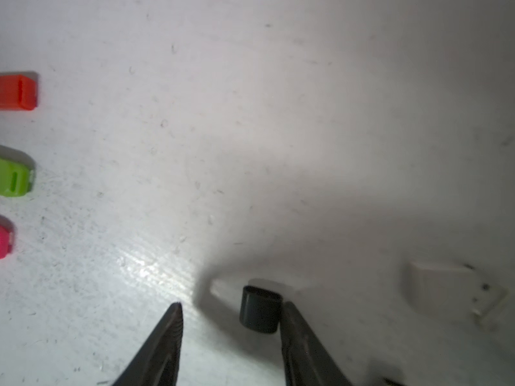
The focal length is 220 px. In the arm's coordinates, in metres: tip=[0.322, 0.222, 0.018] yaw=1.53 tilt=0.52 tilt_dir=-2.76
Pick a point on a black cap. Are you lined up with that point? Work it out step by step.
Black cap: pixel (261, 302)
Spot straight below the gripper: (235, 306)
Gap right in the picture ~ 0.013 m
Gap up in the picture ~ 0.008 m
Picture right, in the arm's axes = (cos(yaw), sin(yaw)) = (cos(1.53), sin(1.53)) = (0.041, 0.999)
Picture up, in the arm's axes = (-sin(yaw), cos(yaw)) = (-0.999, 0.041)
Move = gap right * picture right + gap up * picture up = 0.013 * (0.041, 0.999) + 0.008 * (-0.999, 0.041) = (-0.007, 0.013) m
Goal = tip + move = (0.322, 0.222) + (-0.007, 0.013) = (0.315, 0.235) m
Distance to move = sqrt((-0.007)**2 + 0.013**2) = 0.015 m
Lined up (within 0.02 m)? 0.015 < 0.02, so yes
